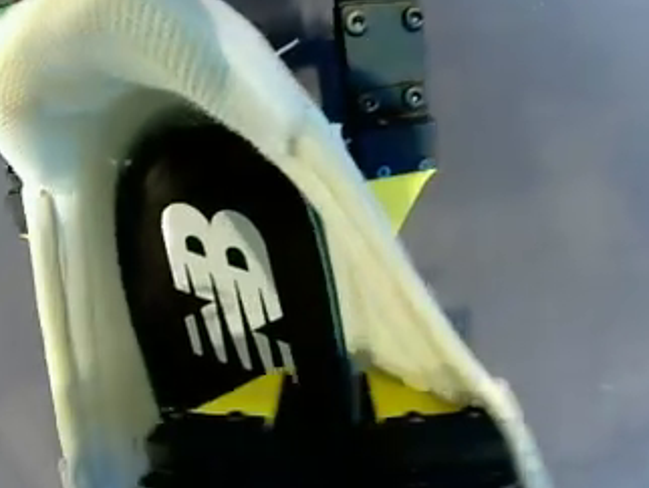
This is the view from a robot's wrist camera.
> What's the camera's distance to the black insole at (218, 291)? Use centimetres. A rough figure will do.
11 centimetres.
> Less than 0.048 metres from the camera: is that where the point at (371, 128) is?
no
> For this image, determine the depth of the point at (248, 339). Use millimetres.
Looks like 111 millimetres.
